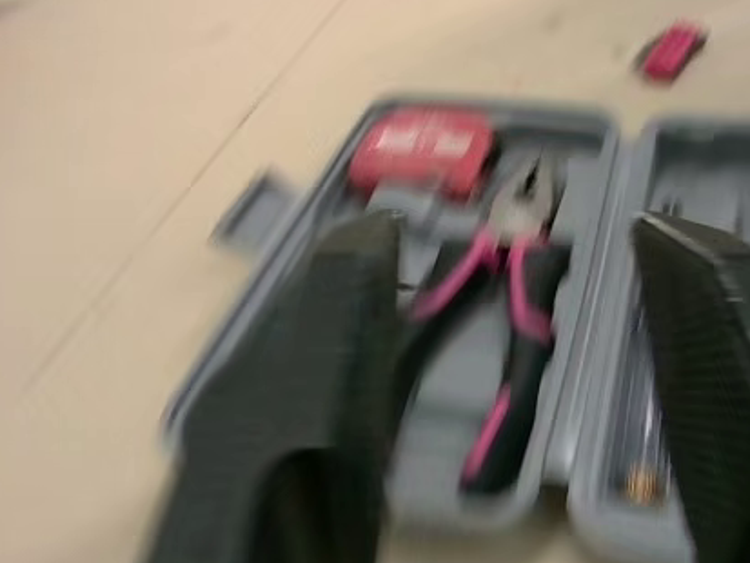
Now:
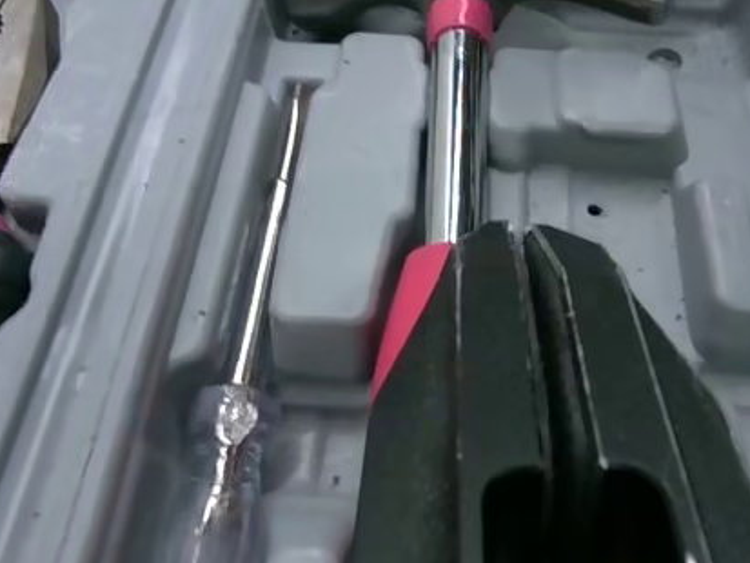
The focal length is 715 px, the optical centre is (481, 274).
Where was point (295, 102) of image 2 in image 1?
[670, 212]
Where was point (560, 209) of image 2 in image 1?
out of view
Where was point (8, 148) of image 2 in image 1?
[550, 223]
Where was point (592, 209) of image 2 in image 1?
out of view
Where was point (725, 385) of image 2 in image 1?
out of view
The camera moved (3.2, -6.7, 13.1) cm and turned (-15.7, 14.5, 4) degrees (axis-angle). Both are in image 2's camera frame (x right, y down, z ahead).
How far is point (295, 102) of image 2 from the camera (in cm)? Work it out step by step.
Same point in image 1: (670, 212)
Lens distortion: small
Without the rotation = (670, 212) rotated by (15.7, -14.5, -4) degrees = (478, 2)
Disparity in x = 478 - 295 = 183 px
Pixels from centre = 478 - 481 = -3 px
Depth = (focal length * move right - pixels from centre * move ahead) / disparity = (715 * 3.2 - (-3) * 13.1) / 183 = (2288 - (-39.3)) / 183 = 2327.3 / 183 = 12.7 cm
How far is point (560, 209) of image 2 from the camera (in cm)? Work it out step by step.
Same point in image 1: out of view, so can't triangulate
Depth by eye ~ 12.4 cm
